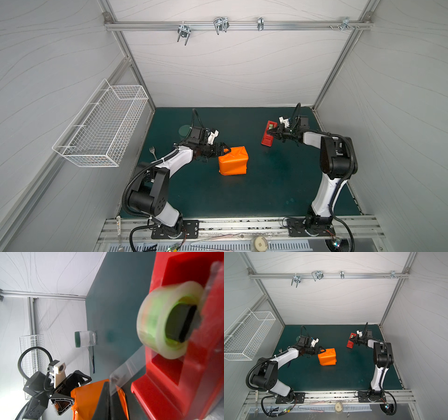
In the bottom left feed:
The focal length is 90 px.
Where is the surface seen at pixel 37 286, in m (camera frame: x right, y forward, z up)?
(-0.472, 0.561, 0.294)

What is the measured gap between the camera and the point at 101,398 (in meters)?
0.075

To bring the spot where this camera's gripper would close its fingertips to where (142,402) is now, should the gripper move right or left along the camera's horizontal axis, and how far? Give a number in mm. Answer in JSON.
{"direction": "right", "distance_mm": 36}

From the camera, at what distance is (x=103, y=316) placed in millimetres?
397

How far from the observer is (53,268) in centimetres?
42.4

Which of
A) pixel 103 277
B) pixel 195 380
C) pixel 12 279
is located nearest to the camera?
pixel 195 380

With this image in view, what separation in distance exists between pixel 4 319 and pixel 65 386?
68.4 centimetres

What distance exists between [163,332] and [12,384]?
960 millimetres

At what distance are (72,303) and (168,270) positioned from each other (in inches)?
32.57

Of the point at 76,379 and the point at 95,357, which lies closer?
the point at 76,379

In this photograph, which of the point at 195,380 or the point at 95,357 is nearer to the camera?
the point at 195,380

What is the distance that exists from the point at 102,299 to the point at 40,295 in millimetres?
560

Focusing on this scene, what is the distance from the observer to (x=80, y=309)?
31.71 inches

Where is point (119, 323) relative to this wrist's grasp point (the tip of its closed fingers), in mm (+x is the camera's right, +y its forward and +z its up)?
(29, 179, 85)

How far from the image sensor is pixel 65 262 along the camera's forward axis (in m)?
0.403

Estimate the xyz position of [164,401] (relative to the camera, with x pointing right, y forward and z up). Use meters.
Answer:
(0.049, 0.093, -0.057)

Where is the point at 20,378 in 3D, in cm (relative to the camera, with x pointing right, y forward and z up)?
(-64.9, 63.0, -28.2)

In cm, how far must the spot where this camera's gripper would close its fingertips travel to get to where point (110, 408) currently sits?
2.9

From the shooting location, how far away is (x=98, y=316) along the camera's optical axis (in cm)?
45.5

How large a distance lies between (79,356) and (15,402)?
0.507 metres

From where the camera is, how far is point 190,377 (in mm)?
71

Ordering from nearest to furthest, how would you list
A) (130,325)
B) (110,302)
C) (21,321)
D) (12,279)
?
(130,325), (110,302), (12,279), (21,321)

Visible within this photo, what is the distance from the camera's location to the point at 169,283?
7.7 centimetres

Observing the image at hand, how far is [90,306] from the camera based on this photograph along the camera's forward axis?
630 millimetres

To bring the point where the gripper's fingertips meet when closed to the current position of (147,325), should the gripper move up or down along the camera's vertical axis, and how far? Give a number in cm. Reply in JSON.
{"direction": "up", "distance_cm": 5.6}

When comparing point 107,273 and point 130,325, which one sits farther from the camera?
point 107,273

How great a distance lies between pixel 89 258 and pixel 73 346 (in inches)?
23.76
